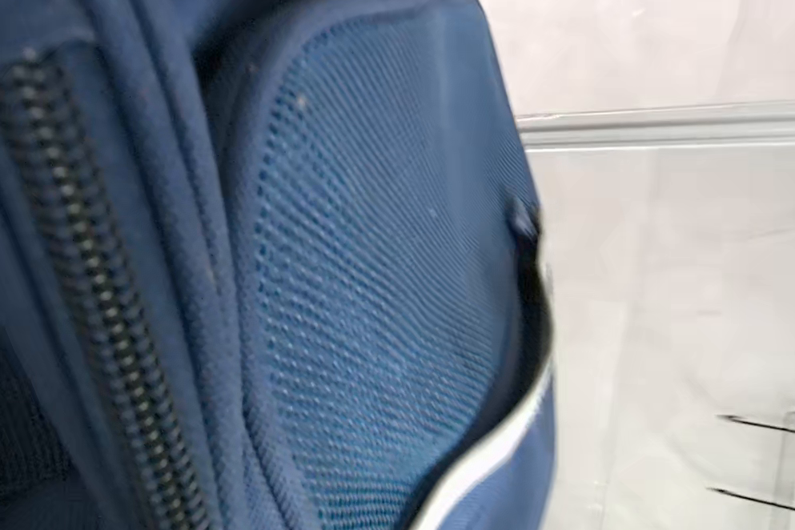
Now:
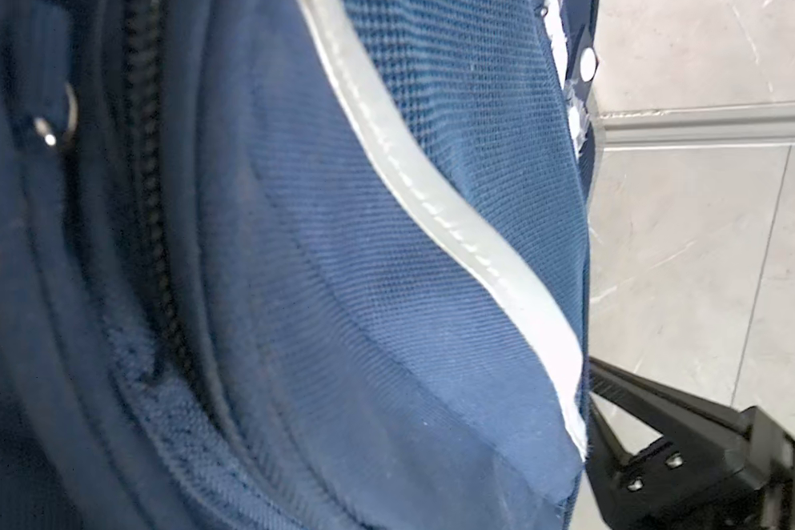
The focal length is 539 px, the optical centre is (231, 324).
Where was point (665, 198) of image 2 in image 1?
[557, 197]
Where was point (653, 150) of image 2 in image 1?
[547, 152]
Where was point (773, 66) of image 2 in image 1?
[644, 73]
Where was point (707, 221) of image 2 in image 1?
[593, 218]
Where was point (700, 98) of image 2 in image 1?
[584, 103]
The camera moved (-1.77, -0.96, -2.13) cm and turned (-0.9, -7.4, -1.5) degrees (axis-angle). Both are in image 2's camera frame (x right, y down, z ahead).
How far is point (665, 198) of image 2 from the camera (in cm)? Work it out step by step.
In image 1: (557, 197)
Lens distortion: small, but non-square pixels can throw off triangulation
Depth by eye ≈ 70.7 cm
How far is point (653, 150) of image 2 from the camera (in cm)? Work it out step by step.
In image 1: (547, 152)
Lens distortion: small, but non-square pixels can throw off triangulation
Depth by eye ≈ 72.3 cm
